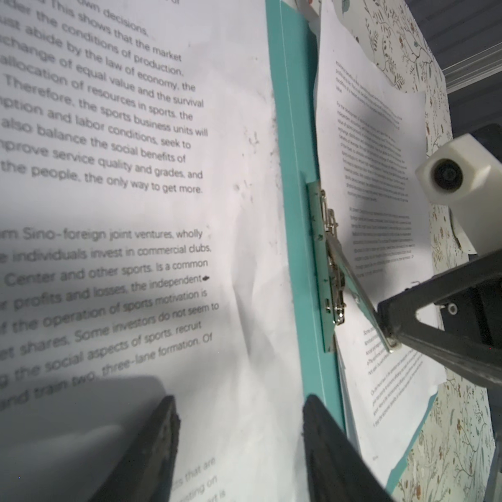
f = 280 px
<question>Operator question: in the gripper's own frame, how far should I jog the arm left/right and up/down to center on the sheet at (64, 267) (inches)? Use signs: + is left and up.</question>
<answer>1.9, 1.9</answer>
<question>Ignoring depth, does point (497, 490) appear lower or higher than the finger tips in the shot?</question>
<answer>lower</answer>
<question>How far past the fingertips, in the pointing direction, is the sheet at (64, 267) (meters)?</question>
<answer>0.009</answer>
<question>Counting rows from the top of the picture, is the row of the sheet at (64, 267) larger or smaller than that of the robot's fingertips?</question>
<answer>smaller</answer>
